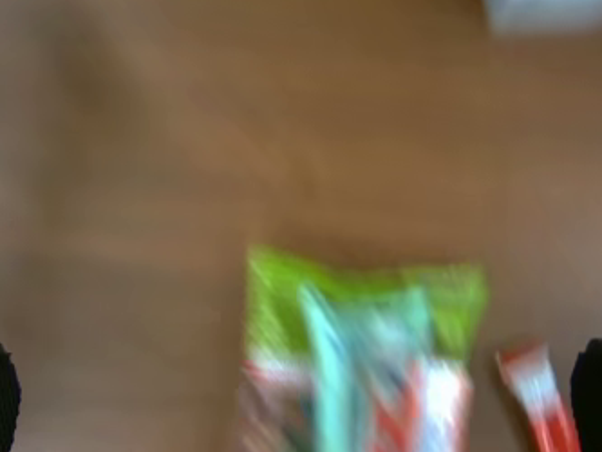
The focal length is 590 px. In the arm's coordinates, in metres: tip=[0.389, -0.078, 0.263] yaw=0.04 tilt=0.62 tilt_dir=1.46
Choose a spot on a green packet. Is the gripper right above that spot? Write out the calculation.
Green packet: at (451, 282)
Spot straight below the gripper: (246, 289)
Gap right in the picture ≈ 0.131 m
Gap up in the picture ≈ 0.005 m
Picture right, in the arm's axes = (cos(yaw), sin(yaw)) = (cos(0.04), sin(0.04)) = (0.999, 0.040)
Picture up, in the arm's axes = (-sin(yaw), cos(yaw)) = (-0.040, 0.999)
Move = gap right × picture right + gap up × picture up = 0.131 × (0.999, 0.040) + 0.005 × (-0.040, 0.999) = (0.131, 0.010) m
Target = tip + move = (0.389, -0.078) + (0.131, 0.010) = (0.520, -0.068) m
Distance to move = √(0.131² + 0.010²) = 0.131 m
Lined up (within 0.02 m)? 0.131 ≥ 0.02, so no
